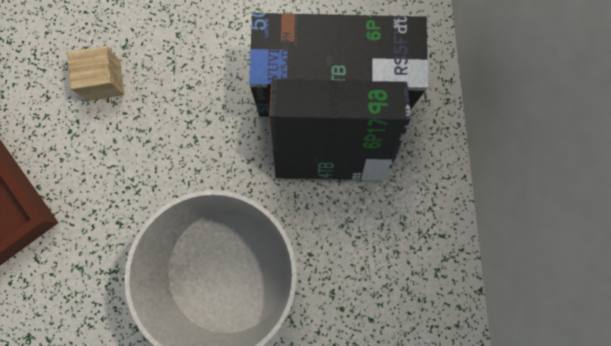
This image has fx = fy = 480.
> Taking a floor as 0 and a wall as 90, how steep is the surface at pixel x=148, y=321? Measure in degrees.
90
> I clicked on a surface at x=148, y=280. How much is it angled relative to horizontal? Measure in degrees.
87
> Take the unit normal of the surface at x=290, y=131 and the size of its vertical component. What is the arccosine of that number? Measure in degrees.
73
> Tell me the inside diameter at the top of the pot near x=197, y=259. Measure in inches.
4.1
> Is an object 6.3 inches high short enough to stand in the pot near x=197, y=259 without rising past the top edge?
No.
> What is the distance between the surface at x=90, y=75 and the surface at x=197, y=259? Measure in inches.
6.7
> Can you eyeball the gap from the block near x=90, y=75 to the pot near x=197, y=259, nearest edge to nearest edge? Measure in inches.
4.7
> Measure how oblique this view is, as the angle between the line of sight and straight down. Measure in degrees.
9
